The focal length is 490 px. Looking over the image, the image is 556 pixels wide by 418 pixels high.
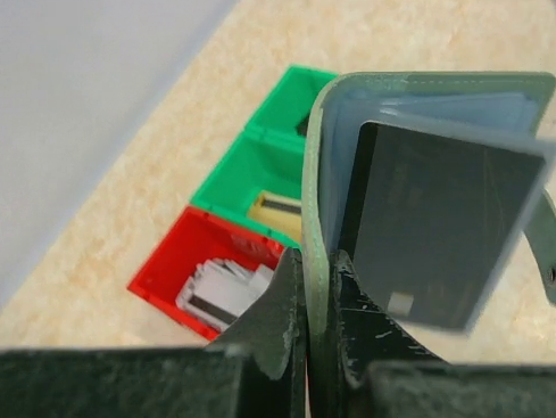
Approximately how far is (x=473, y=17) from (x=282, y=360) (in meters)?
0.772

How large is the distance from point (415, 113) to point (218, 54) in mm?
801

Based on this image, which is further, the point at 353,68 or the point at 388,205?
the point at 353,68

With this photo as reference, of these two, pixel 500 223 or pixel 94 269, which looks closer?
pixel 500 223

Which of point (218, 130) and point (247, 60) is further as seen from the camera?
point (247, 60)

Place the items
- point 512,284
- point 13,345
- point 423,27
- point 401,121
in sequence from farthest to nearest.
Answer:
point 423,27 → point 13,345 → point 512,284 → point 401,121

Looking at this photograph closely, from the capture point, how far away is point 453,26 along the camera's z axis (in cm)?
71.8

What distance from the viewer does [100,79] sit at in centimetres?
78.5

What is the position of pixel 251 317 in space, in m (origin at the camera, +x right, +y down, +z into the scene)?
(-0.005, 0.021, 0.096)

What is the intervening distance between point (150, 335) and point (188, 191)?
21.2 cm

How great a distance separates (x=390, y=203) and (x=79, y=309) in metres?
0.624

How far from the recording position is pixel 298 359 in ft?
0.244

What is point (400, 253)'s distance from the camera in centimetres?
15.4

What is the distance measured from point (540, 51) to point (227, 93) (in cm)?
47.6

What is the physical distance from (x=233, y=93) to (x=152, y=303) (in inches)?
15.80

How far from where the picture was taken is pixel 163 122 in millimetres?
834

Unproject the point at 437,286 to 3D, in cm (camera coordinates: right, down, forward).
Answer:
(5.2, 2.5, 15.8)

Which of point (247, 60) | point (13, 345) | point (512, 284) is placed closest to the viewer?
point (512, 284)

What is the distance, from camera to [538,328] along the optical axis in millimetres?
458

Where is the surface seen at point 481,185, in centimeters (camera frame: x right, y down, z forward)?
(5.9, -0.7, 13.8)

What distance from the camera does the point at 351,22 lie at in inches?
31.79

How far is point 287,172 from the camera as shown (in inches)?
25.32

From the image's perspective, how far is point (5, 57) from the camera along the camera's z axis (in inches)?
26.32
